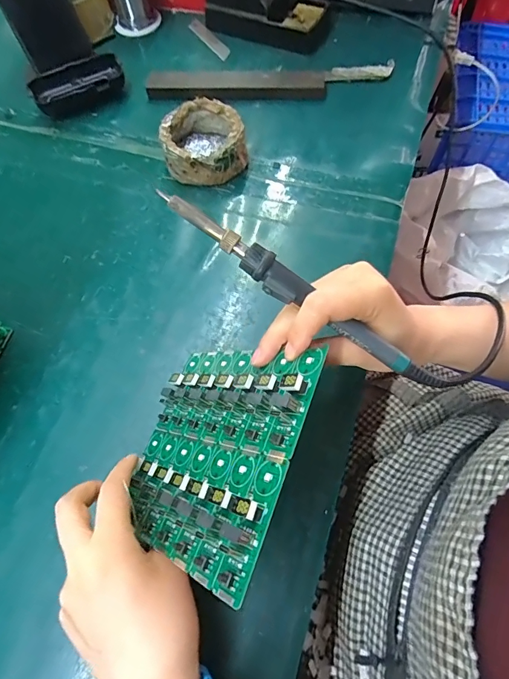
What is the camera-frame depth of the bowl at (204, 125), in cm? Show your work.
Edge pixels: (159, 140), (246, 141)
True size across the line of sight ~ 9.1 cm
Size in the image = sqrt((246 - 159)**2 + (141 - 140)**2) = 87 px
Focal length ~ 400 px
Distance = focal length * true size / size in the image = 400 * 9.1 / 87 = 41.8 cm
